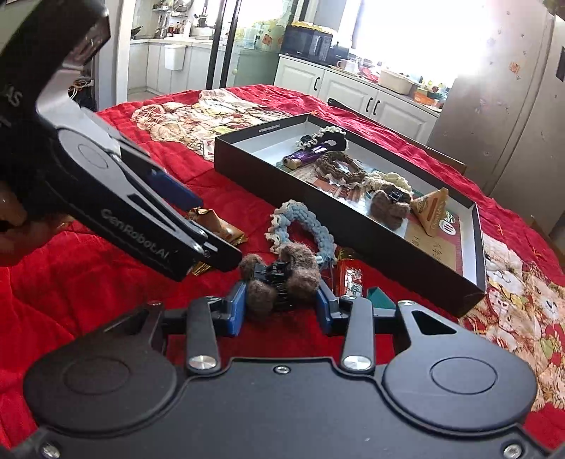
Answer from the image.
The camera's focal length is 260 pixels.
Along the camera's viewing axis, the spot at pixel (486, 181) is 105.3 cm out.
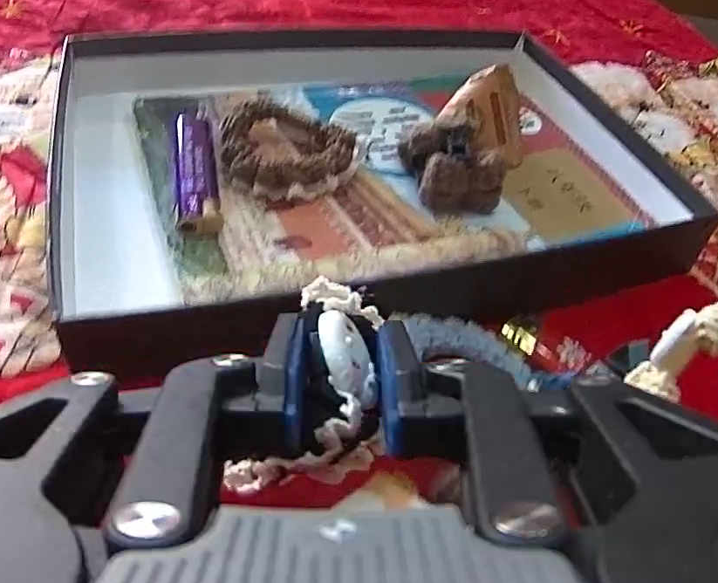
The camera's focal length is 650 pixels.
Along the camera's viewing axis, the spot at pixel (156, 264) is 27.4 cm out.
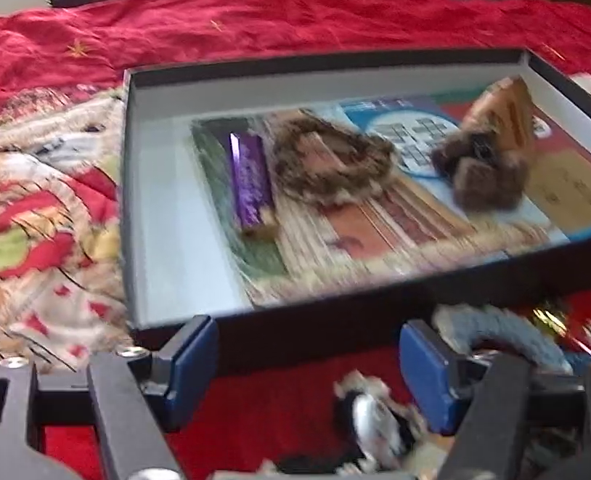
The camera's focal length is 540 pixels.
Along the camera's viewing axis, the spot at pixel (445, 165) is 30.8 cm out.
